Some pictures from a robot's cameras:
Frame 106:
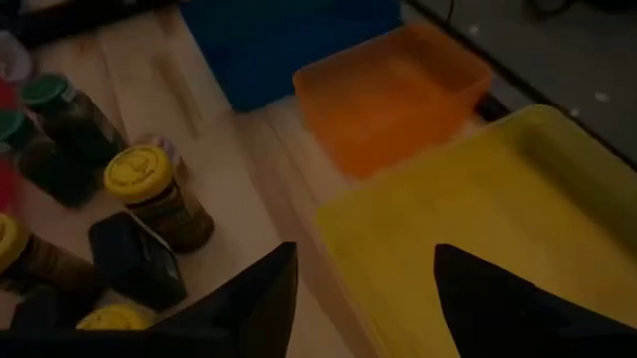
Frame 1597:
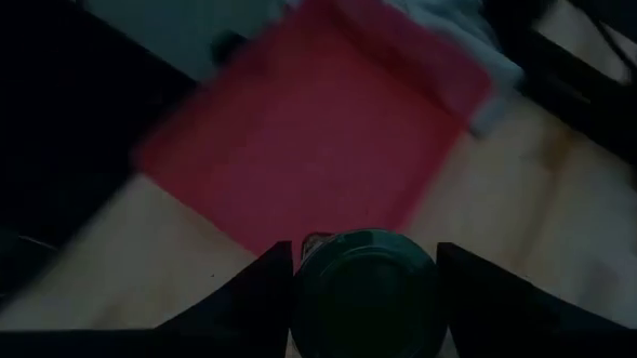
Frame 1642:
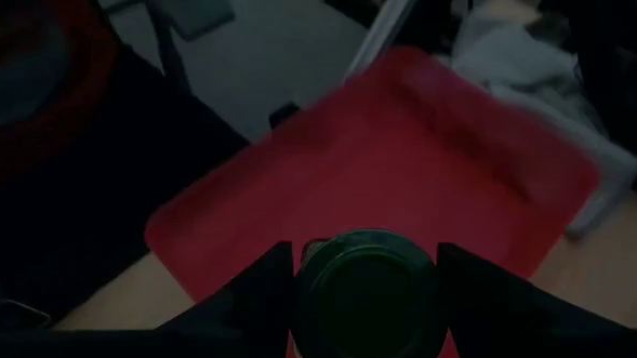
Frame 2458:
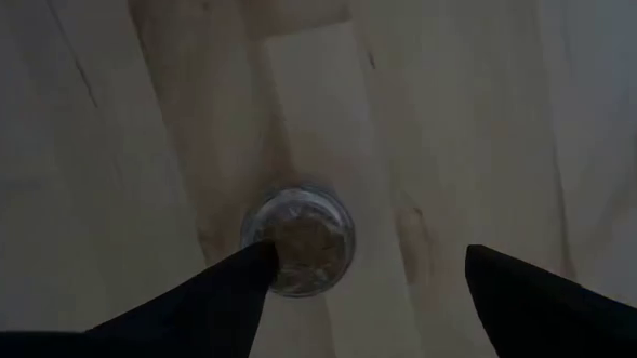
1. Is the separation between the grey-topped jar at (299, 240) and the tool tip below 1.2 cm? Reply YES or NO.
NO.
